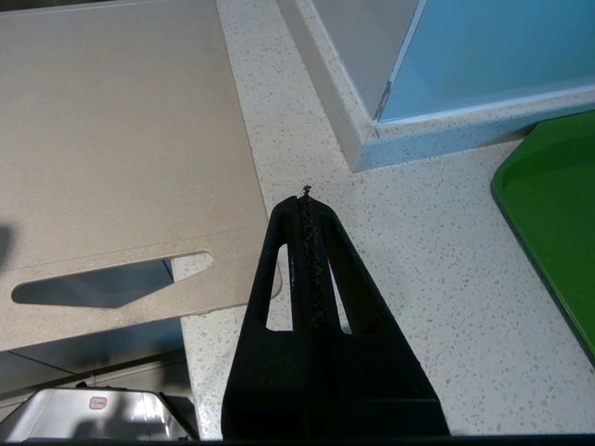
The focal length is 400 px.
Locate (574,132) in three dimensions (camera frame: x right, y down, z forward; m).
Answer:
(0.259, -0.085, 0.397)

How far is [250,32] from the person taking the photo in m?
0.421

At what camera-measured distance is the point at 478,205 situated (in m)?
0.364

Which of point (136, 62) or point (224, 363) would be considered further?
point (136, 62)

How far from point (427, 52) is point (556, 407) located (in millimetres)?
259

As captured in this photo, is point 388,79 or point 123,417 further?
point 123,417

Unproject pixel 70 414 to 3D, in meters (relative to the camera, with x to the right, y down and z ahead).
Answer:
(-0.454, 0.383, 0.756)

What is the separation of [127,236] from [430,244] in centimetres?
24.3

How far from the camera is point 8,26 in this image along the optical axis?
1.273 ft

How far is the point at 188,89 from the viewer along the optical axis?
1.194ft

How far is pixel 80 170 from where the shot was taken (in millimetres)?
318

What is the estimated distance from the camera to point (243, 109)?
0.372m

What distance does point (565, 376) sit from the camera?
0.979ft

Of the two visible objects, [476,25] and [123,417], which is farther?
[123,417]

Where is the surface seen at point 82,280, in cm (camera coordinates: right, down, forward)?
(-16.3, 4.4, 28.9)

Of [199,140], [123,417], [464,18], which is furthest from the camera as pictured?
[123,417]

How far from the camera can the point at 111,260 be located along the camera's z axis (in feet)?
0.951

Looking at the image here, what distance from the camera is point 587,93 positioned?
0.396 meters

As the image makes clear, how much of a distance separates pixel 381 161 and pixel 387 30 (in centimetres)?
11.5

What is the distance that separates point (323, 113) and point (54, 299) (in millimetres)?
280

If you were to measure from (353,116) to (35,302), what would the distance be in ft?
0.934

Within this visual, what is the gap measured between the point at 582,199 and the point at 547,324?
13.8 cm

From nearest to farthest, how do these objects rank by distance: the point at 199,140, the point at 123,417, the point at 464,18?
1. the point at 464,18
2. the point at 199,140
3. the point at 123,417
